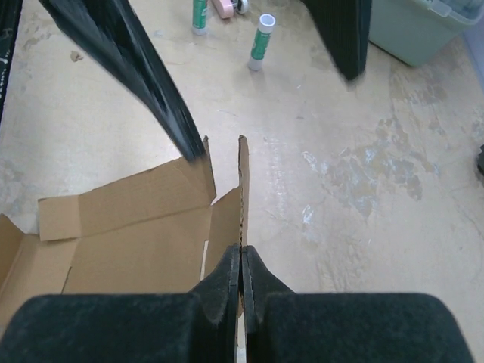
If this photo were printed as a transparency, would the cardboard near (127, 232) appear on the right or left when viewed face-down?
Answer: right
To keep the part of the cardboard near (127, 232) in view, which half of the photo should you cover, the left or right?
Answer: right
